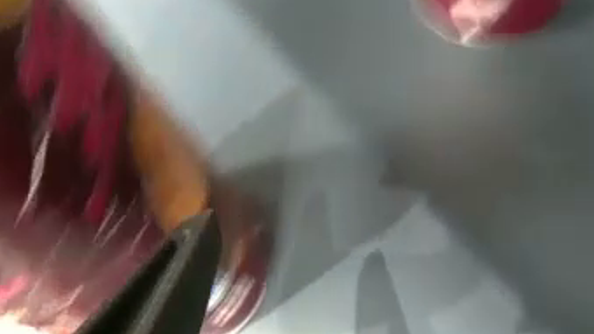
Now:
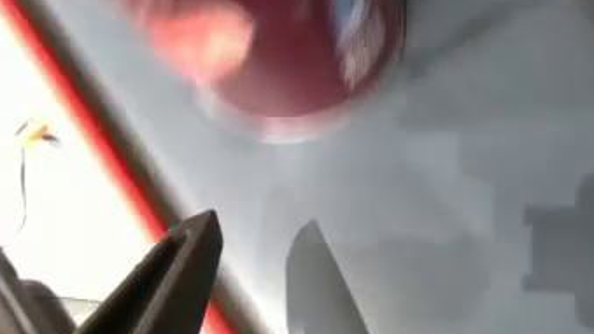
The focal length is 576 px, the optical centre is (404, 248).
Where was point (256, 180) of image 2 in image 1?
hidden
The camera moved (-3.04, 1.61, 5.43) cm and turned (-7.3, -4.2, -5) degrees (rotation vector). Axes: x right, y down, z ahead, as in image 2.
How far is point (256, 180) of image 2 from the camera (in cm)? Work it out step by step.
Match in image 1: hidden, so can't triangulate
Depth by eye ≈ 17.7 cm
